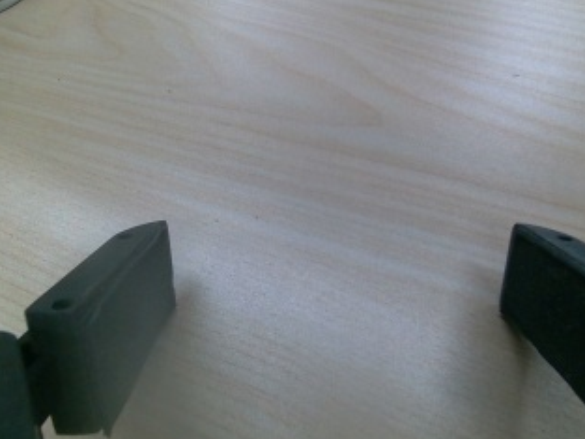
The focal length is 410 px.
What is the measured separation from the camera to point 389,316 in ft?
0.331

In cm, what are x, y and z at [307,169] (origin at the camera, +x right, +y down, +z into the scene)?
(0.5, -1.5, 12.2)

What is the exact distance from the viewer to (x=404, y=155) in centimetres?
12.4

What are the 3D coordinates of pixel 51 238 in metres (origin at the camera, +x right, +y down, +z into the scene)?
(-0.066, 0.005, 0.113)

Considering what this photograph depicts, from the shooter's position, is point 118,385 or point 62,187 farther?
point 62,187

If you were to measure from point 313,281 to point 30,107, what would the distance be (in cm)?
11.1

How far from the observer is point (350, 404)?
0.092 metres

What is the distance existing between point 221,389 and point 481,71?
13.2cm

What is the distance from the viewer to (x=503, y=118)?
0.130 meters

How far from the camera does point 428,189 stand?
0.118 metres

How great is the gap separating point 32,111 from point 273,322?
4.23 inches

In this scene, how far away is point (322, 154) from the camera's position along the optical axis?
0.125 meters

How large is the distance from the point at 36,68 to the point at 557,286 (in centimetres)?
16.9

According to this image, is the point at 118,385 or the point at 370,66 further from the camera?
the point at 370,66

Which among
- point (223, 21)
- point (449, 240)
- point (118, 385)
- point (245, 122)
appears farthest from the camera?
point (223, 21)

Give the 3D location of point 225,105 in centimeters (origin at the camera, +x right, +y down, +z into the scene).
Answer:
(-2.2, -3.8, 13.5)

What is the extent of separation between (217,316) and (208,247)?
1.9 cm

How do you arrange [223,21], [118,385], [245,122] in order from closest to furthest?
[118,385]
[245,122]
[223,21]

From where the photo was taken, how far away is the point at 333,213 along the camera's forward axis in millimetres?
115

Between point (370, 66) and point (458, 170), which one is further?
point (370, 66)

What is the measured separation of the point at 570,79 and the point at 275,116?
0.104 m

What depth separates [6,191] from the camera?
12.1 centimetres

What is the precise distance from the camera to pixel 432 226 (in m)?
0.112
